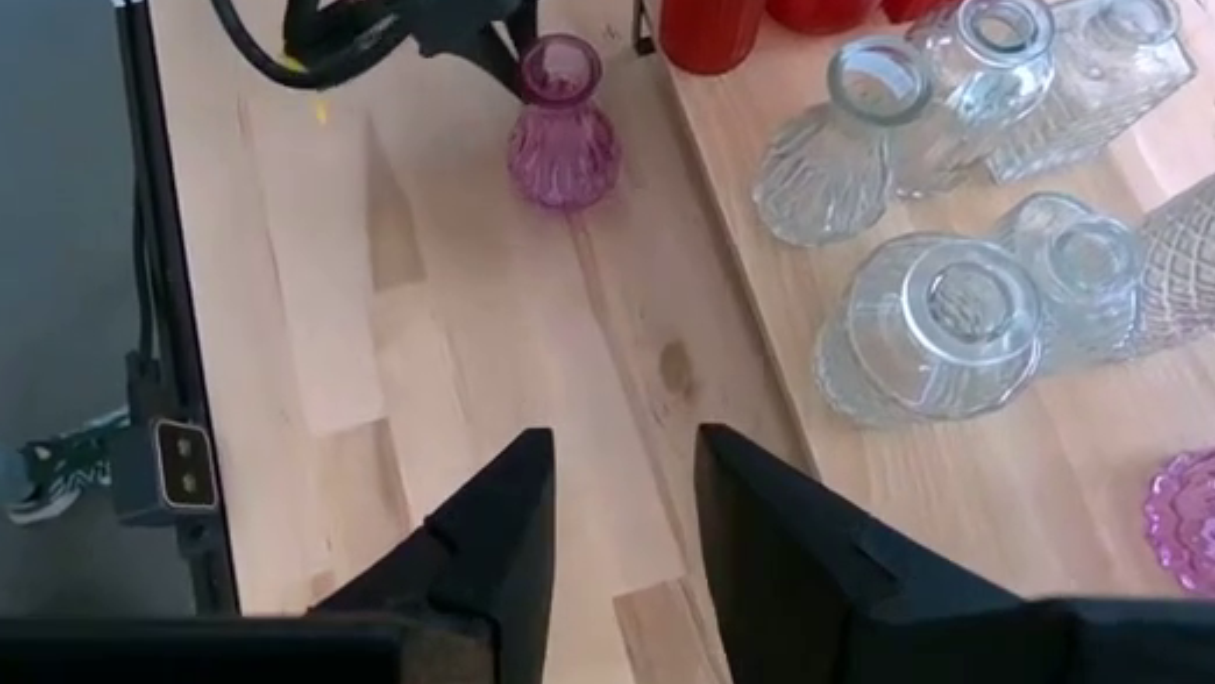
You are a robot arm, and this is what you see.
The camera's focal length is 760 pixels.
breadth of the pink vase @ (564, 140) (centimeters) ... 4.9
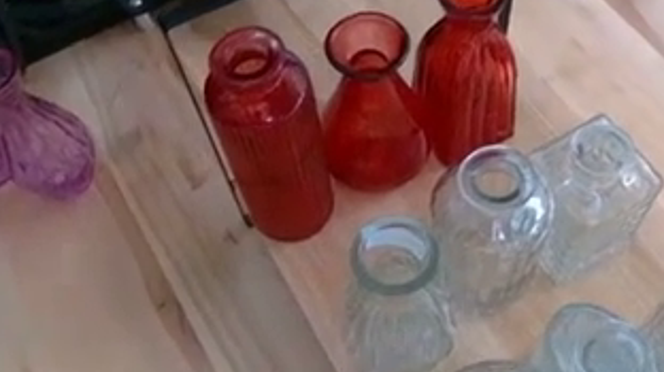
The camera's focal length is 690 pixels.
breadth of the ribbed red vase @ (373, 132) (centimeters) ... 5.1
